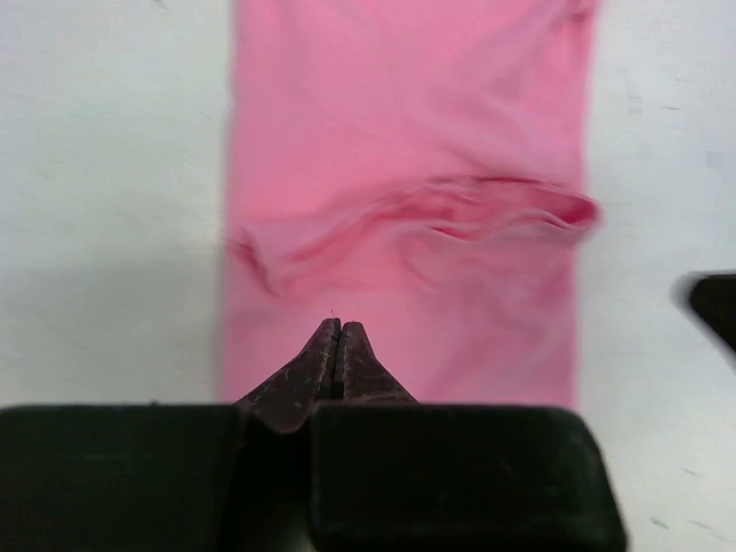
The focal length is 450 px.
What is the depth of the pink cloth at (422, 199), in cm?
28.7
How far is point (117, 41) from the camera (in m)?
0.24
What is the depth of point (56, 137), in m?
0.24
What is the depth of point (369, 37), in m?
0.27
